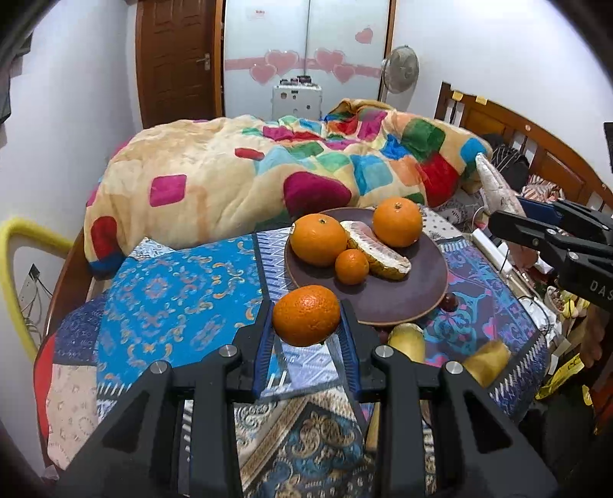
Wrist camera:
- Does the fruit at (307, 313) fit in 7.7 centimetres of space side to side?
- yes
- The patchwork blanket at (186, 184) is how far from the orange at (397, 218), in centimetres?
- 43.1 centimetres
- From the fan at (401, 68), how far is the fruit at (307, 313), in centimetres?
- 190.9 centimetres
